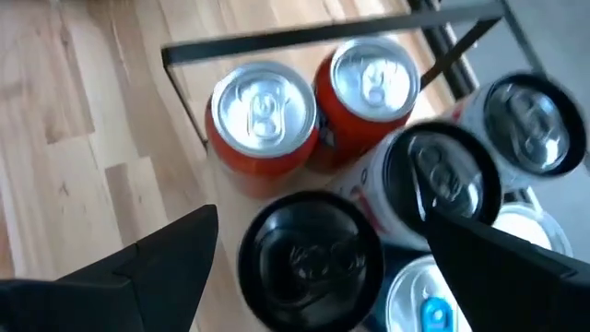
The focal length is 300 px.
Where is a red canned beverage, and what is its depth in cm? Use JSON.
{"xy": [519, 113], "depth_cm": 14.1}
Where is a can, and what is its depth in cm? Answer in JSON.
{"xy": [261, 112], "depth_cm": 15.6}
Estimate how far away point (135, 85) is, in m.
0.318
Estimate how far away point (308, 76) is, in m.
0.352
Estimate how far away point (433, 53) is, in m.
0.387
